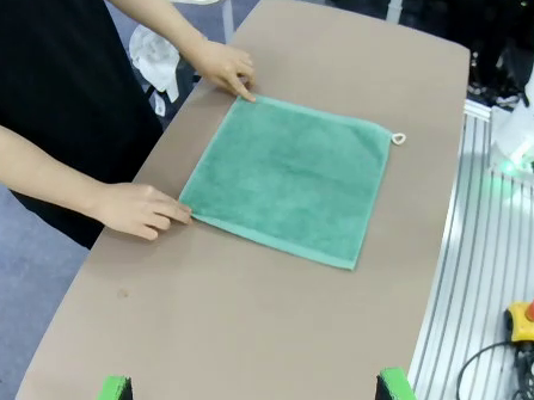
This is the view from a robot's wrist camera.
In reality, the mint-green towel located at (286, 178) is 14 inches wide.
